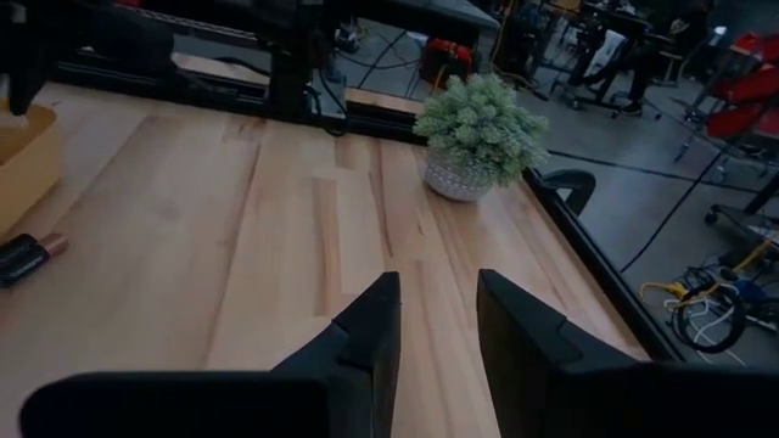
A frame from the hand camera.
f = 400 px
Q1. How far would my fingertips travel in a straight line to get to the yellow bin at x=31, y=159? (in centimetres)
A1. roughly 34.7 cm

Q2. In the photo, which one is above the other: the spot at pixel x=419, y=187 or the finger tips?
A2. the spot at pixel x=419, y=187

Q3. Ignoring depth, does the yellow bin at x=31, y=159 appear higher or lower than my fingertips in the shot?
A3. higher

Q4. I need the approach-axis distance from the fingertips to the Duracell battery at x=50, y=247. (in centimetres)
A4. roughly 16.5 cm

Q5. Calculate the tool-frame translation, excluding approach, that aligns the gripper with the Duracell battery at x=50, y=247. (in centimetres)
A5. left 26.1 cm, then down 6.4 cm

